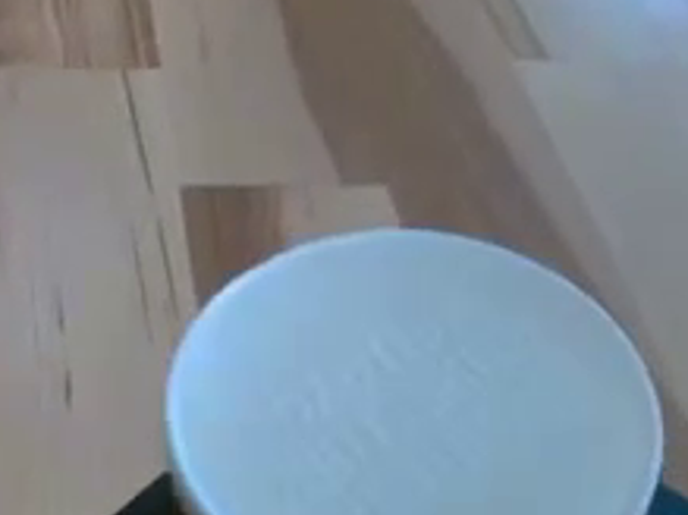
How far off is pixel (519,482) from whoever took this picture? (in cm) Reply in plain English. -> I'd say 8.3 centimeters.
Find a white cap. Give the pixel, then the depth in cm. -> (416,425), 8.8 centimeters
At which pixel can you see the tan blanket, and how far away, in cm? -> I can't see the tan blanket here.
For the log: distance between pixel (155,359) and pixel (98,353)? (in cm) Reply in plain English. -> Roughly 1.0 centimeters.
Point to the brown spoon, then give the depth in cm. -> There isn't a brown spoon in this view.
